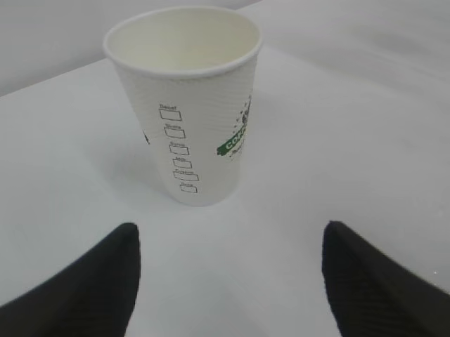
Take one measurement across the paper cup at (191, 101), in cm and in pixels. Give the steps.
Real size ≈ 7.3 cm
Edges: (140, 125), (254, 73)
Apparent size = √((254 − 140)² + (125 − 73)²) = 125 px
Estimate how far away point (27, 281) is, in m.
0.21
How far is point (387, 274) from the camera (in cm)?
8.1
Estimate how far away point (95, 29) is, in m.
0.43
